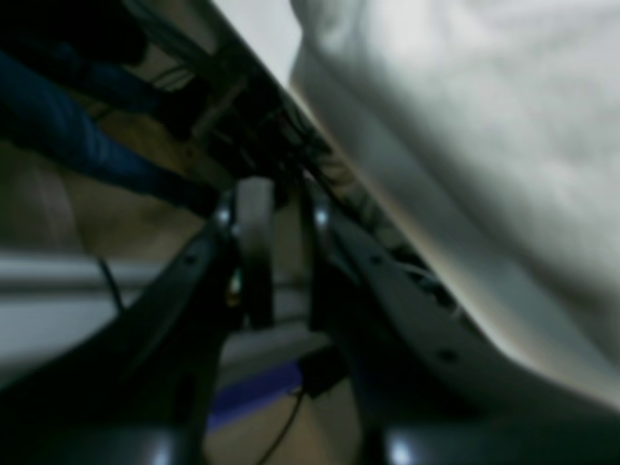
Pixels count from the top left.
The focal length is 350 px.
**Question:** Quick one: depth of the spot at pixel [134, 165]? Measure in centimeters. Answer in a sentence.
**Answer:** The camera is separated from the spot at pixel [134, 165] by 89.9 cm.

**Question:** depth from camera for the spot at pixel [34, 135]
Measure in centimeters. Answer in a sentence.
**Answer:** The camera sees the spot at pixel [34, 135] at a depth of 69.9 cm.

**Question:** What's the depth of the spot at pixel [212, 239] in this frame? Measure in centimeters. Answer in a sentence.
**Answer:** In camera coordinates, the spot at pixel [212, 239] has a depth of 8.7 cm.

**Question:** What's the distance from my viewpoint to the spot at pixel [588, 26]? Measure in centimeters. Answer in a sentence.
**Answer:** The estimated depth of the spot at pixel [588, 26] from the camera is 14.1 cm.

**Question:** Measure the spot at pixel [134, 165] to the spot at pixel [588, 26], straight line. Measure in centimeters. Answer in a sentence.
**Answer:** The estimated distance from the spot at pixel [588, 26] to the spot at pixel [134, 165] is 95.3 cm.

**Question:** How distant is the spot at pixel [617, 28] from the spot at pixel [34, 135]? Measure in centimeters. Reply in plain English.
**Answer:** Straight-line distance, the spot at pixel [34, 135] to the spot at pixel [617, 28]: 90.0 cm.

